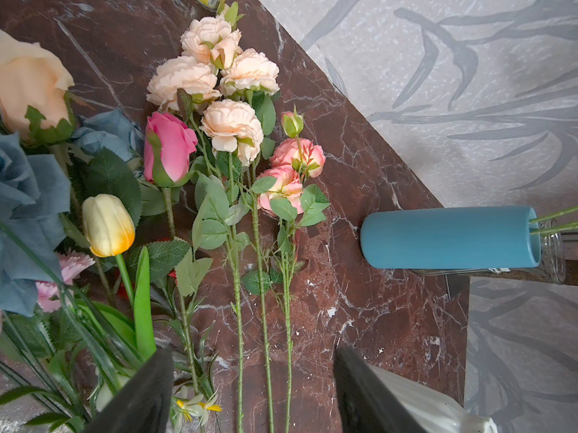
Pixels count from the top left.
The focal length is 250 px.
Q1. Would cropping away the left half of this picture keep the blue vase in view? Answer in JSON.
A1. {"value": "yes"}

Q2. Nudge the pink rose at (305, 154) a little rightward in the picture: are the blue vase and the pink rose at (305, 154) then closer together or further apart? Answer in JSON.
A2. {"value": "closer together"}

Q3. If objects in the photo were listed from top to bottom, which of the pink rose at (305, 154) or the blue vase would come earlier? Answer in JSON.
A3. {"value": "the pink rose"}

